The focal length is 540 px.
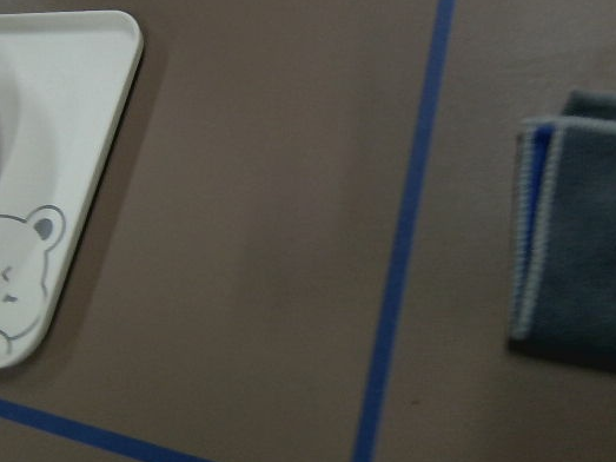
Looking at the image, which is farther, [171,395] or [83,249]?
[83,249]

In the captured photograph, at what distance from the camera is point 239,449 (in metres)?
0.28

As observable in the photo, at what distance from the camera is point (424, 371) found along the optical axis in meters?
0.27

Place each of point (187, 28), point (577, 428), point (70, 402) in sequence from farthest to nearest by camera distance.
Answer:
point (187, 28) > point (70, 402) > point (577, 428)

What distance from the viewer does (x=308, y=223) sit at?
1.018 feet

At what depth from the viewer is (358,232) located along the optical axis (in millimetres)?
300

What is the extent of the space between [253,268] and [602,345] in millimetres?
175

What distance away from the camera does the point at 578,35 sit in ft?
0.97

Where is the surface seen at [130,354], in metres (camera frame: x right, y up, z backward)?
(-0.104, -0.072, -0.317)

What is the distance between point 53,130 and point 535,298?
1.086ft

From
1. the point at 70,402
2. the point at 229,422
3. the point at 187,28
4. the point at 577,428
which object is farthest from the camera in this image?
the point at 187,28

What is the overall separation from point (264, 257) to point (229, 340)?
0.164 feet

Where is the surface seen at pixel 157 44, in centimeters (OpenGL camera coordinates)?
(-11.0, 13.6, -38.7)

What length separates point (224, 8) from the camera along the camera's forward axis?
379 mm

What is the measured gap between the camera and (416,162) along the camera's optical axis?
0.30 meters

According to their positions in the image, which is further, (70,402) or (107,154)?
(107,154)

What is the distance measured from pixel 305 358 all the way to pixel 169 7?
0.28m

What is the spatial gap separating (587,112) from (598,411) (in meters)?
0.14

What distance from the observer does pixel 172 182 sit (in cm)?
34.6

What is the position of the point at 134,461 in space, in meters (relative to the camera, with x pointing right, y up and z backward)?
(-0.095, -0.126, -0.297)

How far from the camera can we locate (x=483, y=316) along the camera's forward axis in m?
0.27

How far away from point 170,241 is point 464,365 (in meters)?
0.18

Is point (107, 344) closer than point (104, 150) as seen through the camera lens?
Yes
